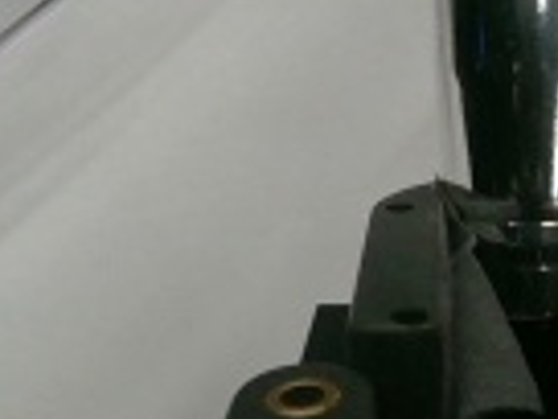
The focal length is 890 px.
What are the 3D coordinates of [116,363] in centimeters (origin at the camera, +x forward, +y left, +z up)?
(21.2, 3.6, -3.5)

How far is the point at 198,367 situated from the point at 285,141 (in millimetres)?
69

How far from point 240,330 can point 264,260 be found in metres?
0.02

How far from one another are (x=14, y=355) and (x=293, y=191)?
0.254 feet

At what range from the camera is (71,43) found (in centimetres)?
26.9

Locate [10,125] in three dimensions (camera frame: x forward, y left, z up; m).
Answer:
(0.252, 0.069, 0.022)

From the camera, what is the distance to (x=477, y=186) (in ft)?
0.28

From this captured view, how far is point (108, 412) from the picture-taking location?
0.675ft

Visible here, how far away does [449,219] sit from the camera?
8.6 centimetres

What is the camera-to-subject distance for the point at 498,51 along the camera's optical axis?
0.264 feet

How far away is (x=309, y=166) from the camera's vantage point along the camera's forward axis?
24.4 centimetres

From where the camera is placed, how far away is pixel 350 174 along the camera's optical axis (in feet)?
0.80

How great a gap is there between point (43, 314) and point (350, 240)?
7.5 cm

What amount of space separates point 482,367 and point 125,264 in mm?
165

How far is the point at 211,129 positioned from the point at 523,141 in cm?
17.6

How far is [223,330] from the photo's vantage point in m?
0.22

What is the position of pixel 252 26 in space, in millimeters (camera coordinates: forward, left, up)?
(273, 7, 55)

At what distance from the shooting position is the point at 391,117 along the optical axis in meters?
0.25
